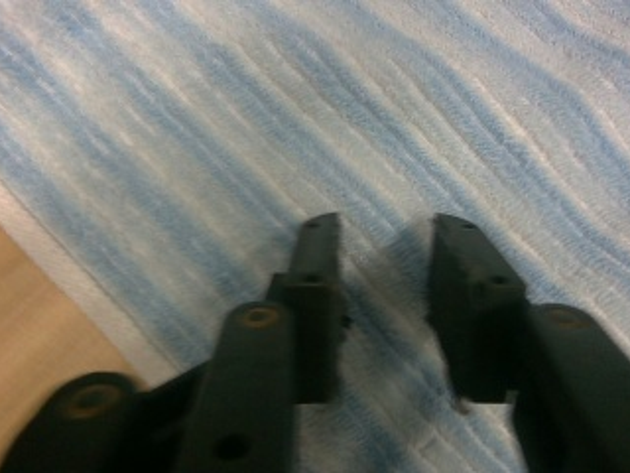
distance from camera to the surface at (477, 172) (inches) = 4.7
direct distance the surface at (111, 190)–the surface at (467, 117) (inches) = 4.1
the surface at (75, 203) depth estimate (inches) = 4.9
true distance the surface at (477, 172) to the surface at (109, 351) (inches) = 4.4
d(the surface at (75, 203), the surface at (353, 73)) (inches) = 3.4
the surface at (111, 190) depth from viewpoint (inches) = 4.9
